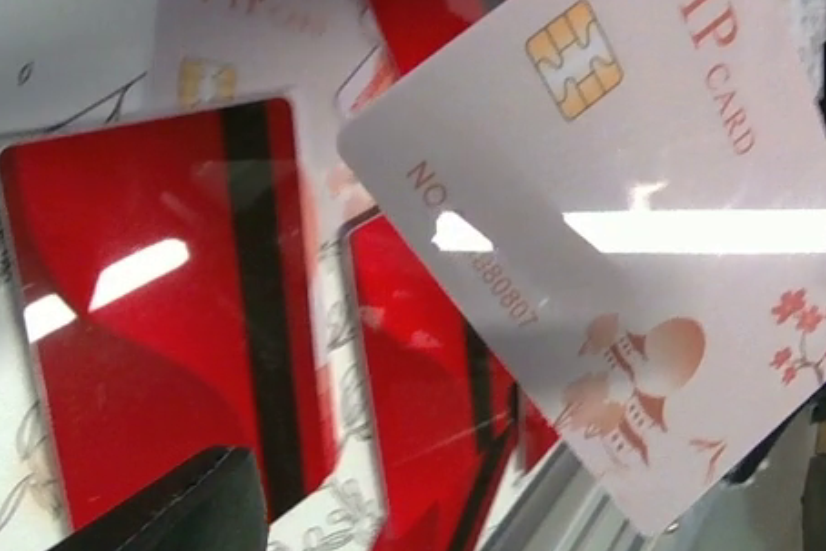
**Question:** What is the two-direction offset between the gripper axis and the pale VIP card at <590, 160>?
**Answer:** Right: 0.6 centimeters, up: 3.9 centimeters.

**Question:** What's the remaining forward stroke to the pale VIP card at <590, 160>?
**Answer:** 1.0 centimeters.

